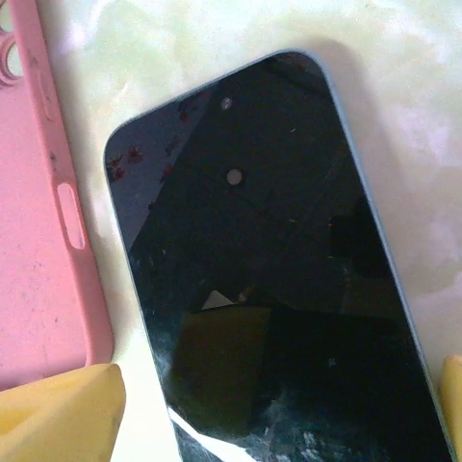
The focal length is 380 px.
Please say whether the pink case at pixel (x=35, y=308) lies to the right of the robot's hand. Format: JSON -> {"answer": false}
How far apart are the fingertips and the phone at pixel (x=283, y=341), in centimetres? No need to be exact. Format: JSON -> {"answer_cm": 1}
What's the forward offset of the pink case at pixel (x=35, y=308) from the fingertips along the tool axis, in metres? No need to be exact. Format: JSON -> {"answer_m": 0.04}
